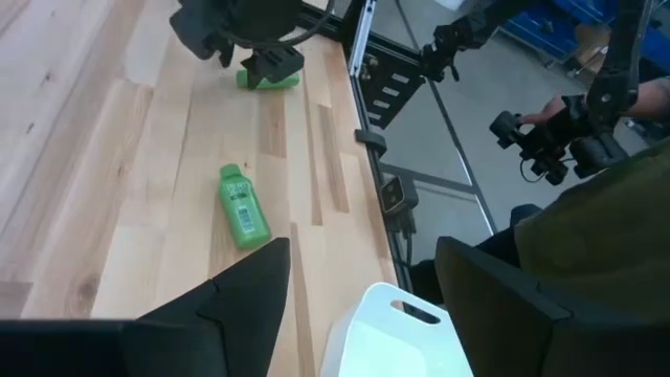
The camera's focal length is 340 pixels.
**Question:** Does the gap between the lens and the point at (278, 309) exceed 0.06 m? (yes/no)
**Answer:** yes

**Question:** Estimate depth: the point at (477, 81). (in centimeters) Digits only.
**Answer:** 354.7

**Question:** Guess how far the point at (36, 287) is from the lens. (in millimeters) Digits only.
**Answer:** 269

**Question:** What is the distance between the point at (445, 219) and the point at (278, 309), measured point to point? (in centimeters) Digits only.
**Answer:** 206.6

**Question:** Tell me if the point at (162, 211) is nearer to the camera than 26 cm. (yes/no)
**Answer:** no

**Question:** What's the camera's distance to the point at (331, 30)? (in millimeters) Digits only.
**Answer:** 727

